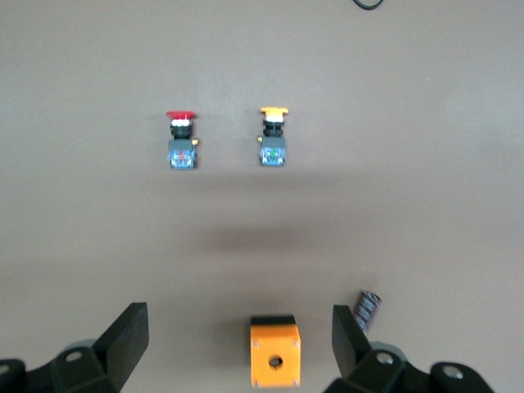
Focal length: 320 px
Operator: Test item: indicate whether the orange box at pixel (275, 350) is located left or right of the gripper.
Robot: right
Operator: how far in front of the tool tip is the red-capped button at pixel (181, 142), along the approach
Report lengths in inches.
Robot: 11.1 in
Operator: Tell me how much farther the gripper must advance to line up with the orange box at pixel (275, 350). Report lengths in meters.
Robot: 0.276 m
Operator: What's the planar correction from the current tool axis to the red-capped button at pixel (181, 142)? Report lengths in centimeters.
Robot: left by 9.9 cm / up by 10.3 cm
